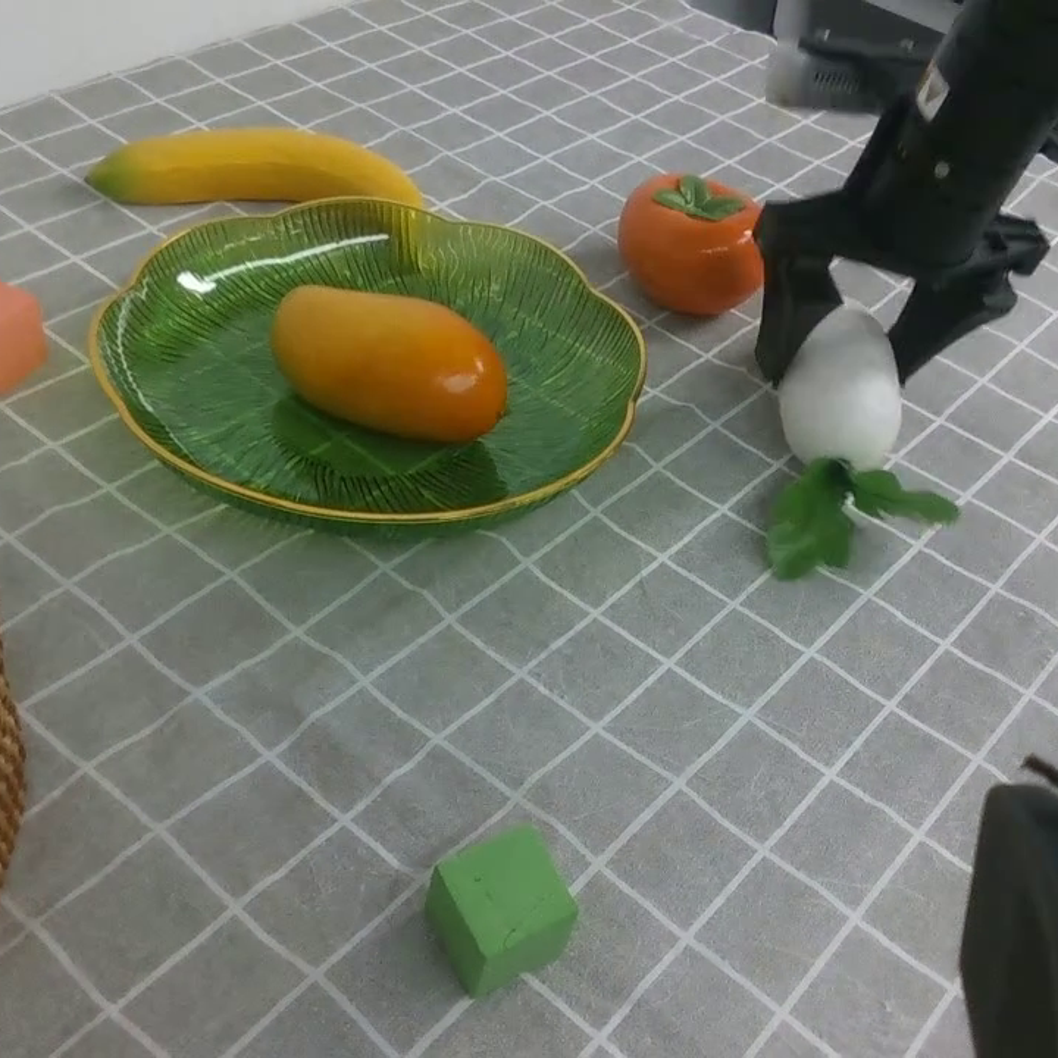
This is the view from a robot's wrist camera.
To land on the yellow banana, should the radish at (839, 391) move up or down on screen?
up
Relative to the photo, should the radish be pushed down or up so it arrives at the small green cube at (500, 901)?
down
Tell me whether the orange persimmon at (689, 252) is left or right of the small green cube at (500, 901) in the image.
right
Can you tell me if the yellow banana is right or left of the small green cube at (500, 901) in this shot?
left
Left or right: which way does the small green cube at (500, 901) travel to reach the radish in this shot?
right
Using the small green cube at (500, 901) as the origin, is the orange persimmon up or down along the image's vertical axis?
up
